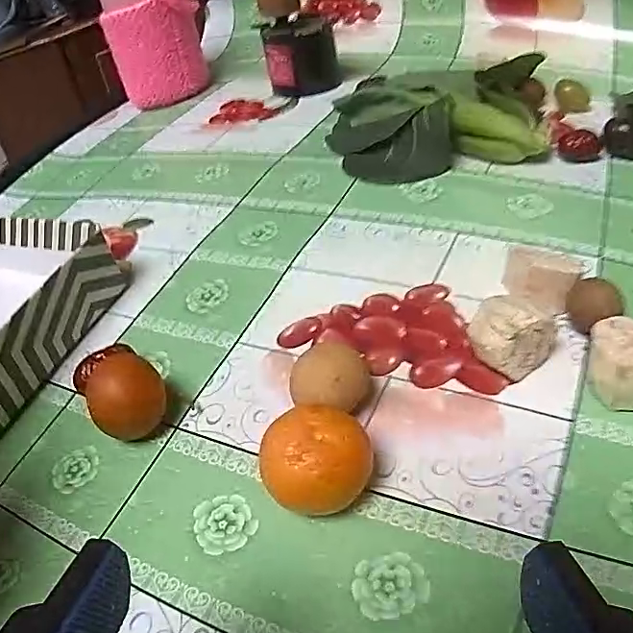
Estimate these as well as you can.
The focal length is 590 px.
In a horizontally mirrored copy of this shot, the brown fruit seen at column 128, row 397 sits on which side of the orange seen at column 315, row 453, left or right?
right

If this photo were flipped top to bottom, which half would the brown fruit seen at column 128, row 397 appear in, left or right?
left

